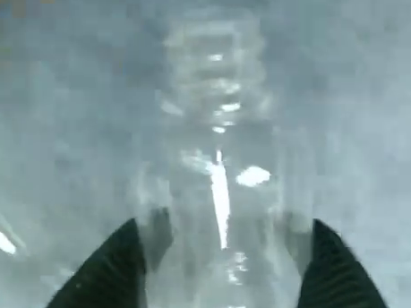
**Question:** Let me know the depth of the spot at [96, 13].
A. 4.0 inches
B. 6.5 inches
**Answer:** A. 4.0 inches

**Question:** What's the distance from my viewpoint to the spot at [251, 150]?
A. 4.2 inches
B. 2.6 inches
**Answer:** A. 4.2 inches

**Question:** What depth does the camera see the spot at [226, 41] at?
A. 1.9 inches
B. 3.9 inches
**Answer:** B. 3.9 inches

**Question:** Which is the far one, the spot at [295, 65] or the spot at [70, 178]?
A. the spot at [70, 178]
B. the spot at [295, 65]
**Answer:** A. the spot at [70, 178]

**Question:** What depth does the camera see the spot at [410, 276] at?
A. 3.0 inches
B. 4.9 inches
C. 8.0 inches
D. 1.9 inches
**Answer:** B. 4.9 inches

